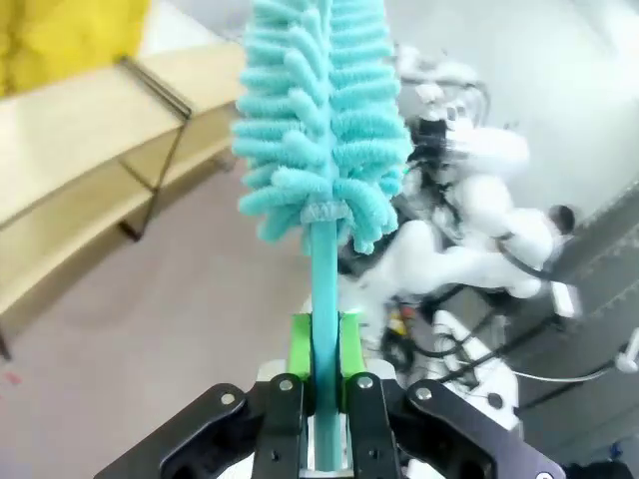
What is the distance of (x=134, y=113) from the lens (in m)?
0.491

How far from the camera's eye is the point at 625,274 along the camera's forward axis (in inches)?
93.60

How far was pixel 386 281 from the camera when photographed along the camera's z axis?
1084 mm

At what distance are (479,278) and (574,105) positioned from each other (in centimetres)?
291.3

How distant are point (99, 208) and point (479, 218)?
0.737 m

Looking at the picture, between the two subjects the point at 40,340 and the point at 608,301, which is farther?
the point at 608,301

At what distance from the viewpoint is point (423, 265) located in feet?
3.156

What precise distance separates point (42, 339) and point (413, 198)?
6.628 ft

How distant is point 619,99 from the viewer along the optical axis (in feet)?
7.953

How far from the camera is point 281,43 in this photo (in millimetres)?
115

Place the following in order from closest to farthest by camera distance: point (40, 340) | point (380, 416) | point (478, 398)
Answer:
point (380, 416)
point (40, 340)
point (478, 398)

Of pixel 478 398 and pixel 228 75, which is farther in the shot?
pixel 478 398

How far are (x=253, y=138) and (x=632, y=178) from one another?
14.043ft

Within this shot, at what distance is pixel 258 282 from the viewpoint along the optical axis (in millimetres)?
903

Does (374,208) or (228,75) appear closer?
(374,208)

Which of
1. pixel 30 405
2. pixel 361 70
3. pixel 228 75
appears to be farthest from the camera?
pixel 228 75

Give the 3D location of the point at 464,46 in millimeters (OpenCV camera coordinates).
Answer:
(1302, -1810, 2781)

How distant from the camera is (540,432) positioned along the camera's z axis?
2270mm

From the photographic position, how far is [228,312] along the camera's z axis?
801mm

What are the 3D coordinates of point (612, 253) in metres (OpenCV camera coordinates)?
(2.731, 0.079, 2.632)

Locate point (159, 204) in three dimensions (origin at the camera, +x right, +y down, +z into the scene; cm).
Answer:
(-40.9, -10.5, 85.2)

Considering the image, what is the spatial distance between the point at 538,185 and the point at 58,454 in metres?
3.993

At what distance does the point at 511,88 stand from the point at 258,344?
3.265m
